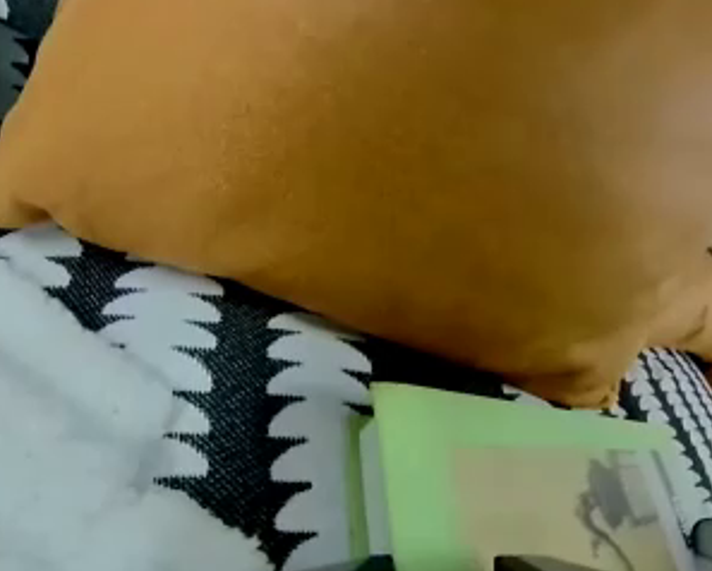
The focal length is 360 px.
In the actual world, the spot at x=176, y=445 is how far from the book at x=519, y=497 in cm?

~11.4cm

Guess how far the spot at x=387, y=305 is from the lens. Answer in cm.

~14.7cm

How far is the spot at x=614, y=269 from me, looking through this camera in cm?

~13.1cm

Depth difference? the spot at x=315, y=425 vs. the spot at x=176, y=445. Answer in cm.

~2.7cm

